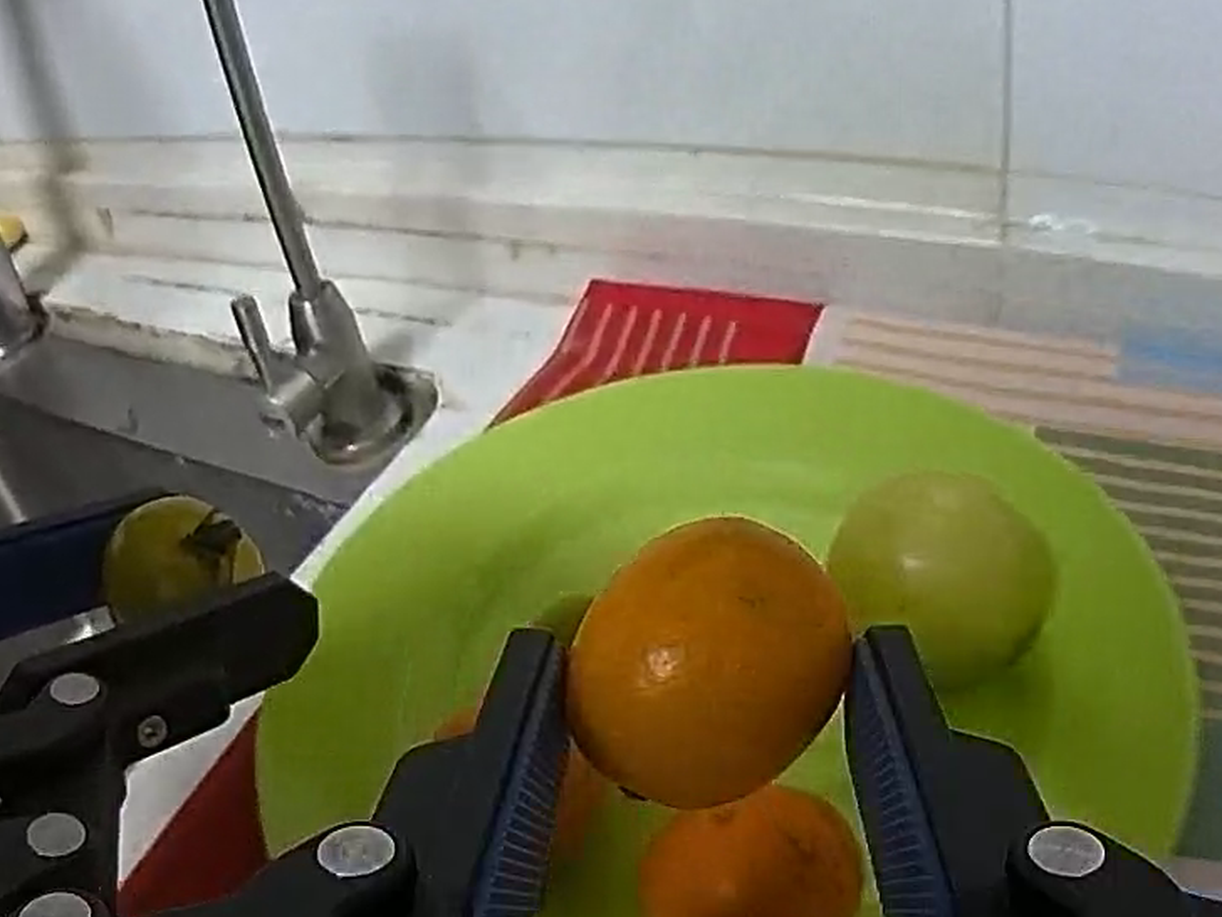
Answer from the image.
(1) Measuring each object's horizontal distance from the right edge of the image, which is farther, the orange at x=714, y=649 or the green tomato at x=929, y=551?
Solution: the orange
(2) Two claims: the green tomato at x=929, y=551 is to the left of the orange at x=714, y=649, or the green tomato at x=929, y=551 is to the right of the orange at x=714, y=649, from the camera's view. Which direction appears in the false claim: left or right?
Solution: left
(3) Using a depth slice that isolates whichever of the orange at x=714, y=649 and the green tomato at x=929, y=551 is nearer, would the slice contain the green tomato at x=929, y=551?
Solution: no
